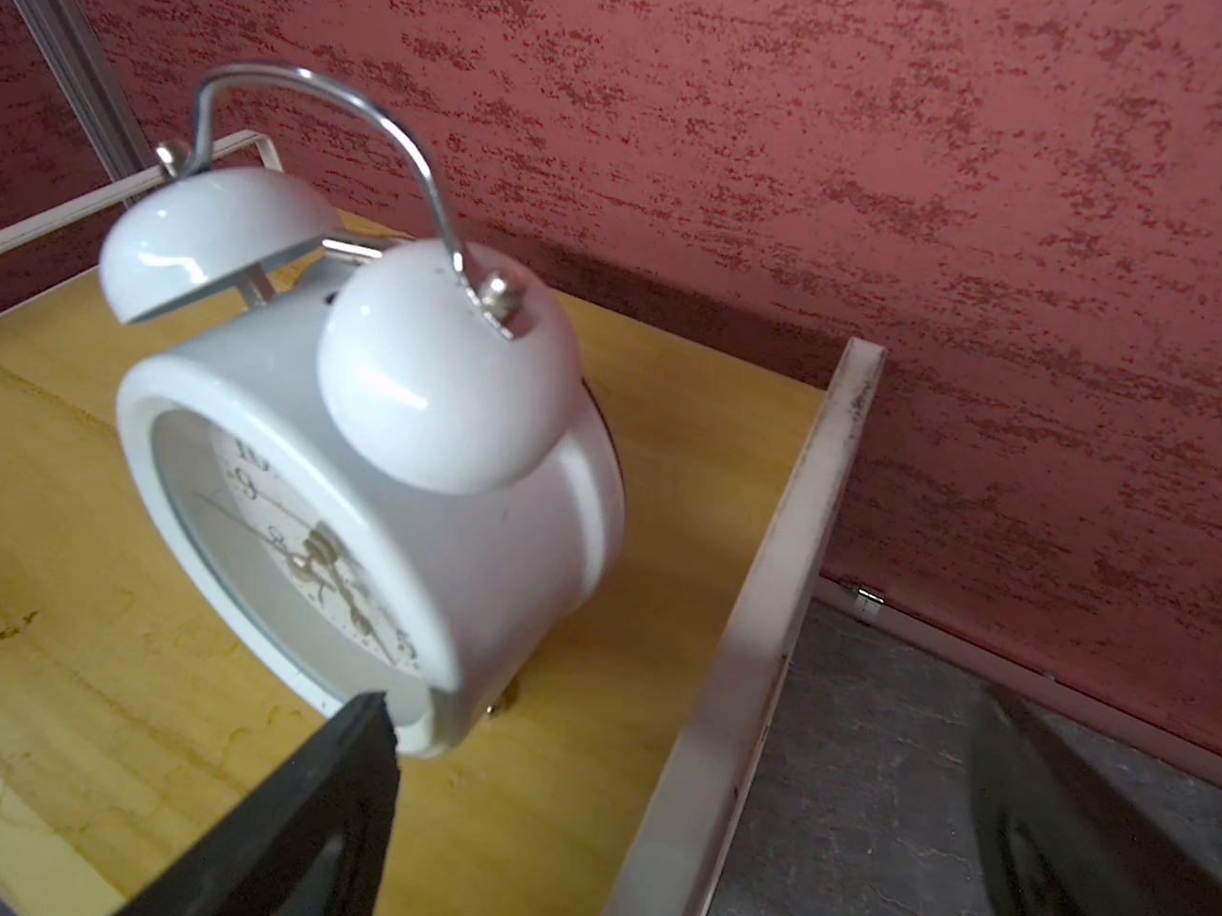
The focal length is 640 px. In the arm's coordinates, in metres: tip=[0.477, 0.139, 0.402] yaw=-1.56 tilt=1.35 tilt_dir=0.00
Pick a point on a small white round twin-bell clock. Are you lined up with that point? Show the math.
Small white round twin-bell clock: pixel (372, 453)
Where the gripper would land if lowered vertically: (669, 801)
Gap right in the picture ≈ -0.043 m
Gap up in the picture ≈ 0.018 m
Picture right, in the arm's axes = (cos(yaw), sin(yaw)) = (cos(-1.56), sin(-1.56)) = (0.011, -1.000)
Picture up, in the arm's axes = (-sin(yaw), cos(yaw)) = (1.000, 0.011)
Move = gap right × picture right + gap up × picture up = -0.043 × (0.011, -1.000) + 0.018 × (1.000, 0.011) = (0.018, 0.043) m
Goal = tip + move = (0.477, 0.139) + (0.018, 0.043) = (0.495, 0.182) m
Length of the move = √(0.018² + 0.043²) = 0.047 m
Lined up (within 0.02 m)? 0.047 ≥ 0.02, so no
